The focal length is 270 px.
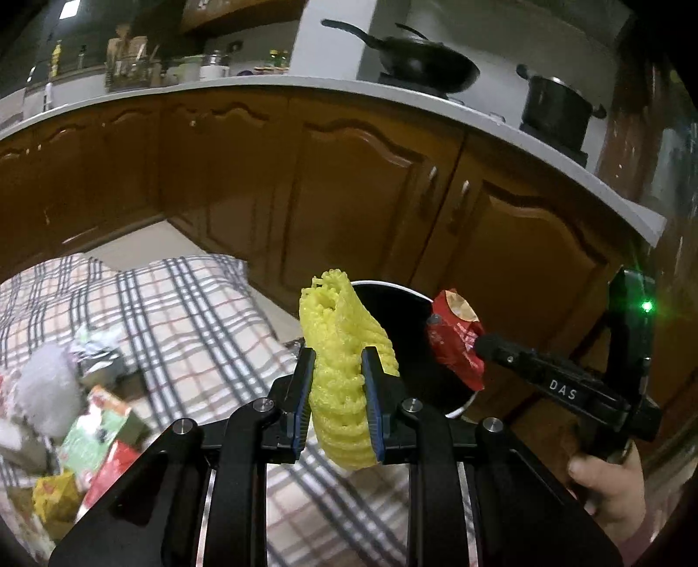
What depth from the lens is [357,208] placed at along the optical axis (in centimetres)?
62.0

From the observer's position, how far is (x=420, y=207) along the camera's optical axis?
1.748ft

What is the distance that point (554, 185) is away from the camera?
35.1 cm

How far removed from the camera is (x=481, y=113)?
36.2 cm

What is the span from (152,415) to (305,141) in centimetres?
65.3

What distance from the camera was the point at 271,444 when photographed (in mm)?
63

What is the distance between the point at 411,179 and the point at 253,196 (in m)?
0.52

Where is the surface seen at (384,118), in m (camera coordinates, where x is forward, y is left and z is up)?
(0.481, -0.103, 0.353)

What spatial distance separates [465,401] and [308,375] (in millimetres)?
207

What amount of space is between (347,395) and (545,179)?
20.58 inches

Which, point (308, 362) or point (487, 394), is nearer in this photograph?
point (308, 362)

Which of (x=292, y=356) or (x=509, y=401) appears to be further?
(x=509, y=401)

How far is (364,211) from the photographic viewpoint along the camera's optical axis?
614mm

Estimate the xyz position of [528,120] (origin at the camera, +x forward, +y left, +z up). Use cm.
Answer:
(46.0, -49.5, 43.1)

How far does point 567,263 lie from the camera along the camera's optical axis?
0.40m

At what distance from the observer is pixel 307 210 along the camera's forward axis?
706 mm

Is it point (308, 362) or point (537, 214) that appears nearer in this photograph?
point (308, 362)

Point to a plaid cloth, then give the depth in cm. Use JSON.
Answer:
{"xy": [183, 314], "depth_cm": 27.0}
